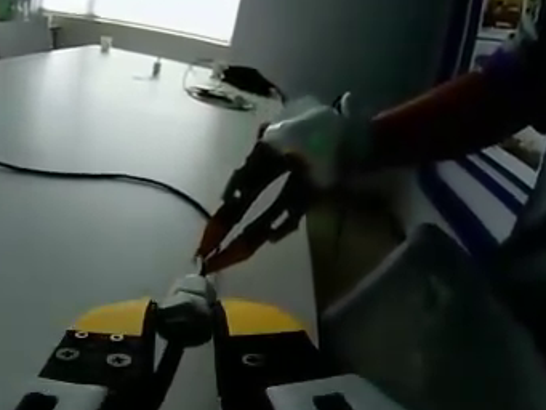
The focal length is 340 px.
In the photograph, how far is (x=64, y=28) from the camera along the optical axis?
2118 mm

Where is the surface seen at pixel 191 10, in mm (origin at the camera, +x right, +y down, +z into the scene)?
(-542, -1416, 2136)

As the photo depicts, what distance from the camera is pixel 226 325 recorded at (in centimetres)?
10.1

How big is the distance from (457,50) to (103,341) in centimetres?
255.7

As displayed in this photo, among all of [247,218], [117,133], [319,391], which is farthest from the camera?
[117,133]

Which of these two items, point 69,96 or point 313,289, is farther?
point 69,96

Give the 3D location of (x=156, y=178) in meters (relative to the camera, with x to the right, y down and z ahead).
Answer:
(-0.199, -0.044, 0.556)

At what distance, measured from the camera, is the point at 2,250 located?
29.0 centimetres

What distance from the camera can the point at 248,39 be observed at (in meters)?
2.15

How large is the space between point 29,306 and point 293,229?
10.51 inches

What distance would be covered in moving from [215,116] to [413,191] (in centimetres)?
182.7

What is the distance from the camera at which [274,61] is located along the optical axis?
7.271 feet

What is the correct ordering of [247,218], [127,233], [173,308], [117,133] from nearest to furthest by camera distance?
[173,308] → [127,233] → [247,218] → [117,133]

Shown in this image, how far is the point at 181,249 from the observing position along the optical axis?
0.42 metres

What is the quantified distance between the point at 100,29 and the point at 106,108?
1.94 meters

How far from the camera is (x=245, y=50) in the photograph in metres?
2.19

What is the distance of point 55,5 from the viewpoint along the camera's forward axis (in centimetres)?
209.1

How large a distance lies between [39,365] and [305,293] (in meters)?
0.31

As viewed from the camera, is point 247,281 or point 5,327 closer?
point 5,327

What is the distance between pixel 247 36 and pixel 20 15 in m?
2.07

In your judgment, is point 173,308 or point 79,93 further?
point 79,93

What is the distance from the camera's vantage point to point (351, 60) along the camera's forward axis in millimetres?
2182

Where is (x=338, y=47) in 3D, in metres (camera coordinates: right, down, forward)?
(0.502, -1.048, 2.149)
